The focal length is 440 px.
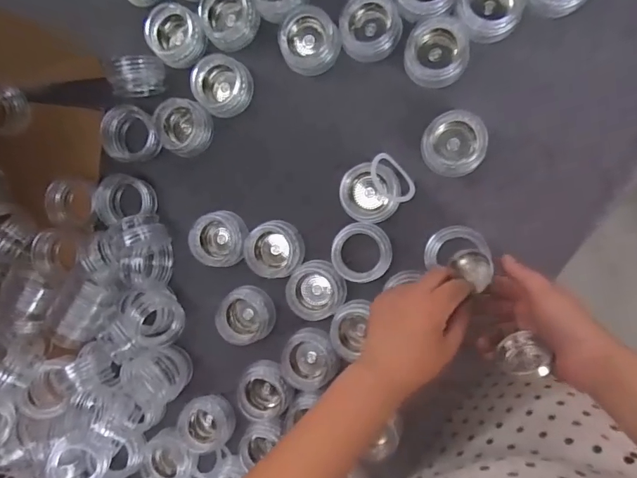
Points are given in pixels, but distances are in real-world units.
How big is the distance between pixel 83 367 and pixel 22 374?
76mm

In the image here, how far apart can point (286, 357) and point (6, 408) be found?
1.118ft

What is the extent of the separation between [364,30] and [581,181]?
0.881 feet

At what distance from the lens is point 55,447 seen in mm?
515

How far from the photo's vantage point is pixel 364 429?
0.340 metres

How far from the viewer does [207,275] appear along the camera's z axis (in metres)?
0.562

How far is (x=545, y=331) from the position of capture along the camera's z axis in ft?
1.154

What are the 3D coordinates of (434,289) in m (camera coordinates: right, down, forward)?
(0.095, 0.042, 0.361)

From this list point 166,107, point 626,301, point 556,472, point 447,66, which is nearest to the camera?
point 556,472

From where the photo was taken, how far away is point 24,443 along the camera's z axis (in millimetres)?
536

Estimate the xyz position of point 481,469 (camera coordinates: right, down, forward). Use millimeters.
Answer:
(135, 191, 366)

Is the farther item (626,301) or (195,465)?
(626,301)

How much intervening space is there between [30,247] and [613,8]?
0.686 meters

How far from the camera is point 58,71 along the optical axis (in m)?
0.580

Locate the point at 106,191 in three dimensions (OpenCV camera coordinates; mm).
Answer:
(-252, -56, 524)

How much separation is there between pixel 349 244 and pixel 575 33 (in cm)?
30.6

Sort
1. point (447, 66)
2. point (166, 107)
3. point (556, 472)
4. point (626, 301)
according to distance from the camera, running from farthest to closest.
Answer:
1. point (626, 301)
2. point (166, 107)
3. point (447, 66)
4. point (556, 472)

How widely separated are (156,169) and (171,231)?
0.248 feet

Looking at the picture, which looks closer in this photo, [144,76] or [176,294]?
[144,76]

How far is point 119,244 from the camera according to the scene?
1.629 feet

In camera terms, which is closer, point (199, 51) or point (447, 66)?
point (447, 66)

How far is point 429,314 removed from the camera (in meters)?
0.353

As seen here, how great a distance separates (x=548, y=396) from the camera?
19.80 inches
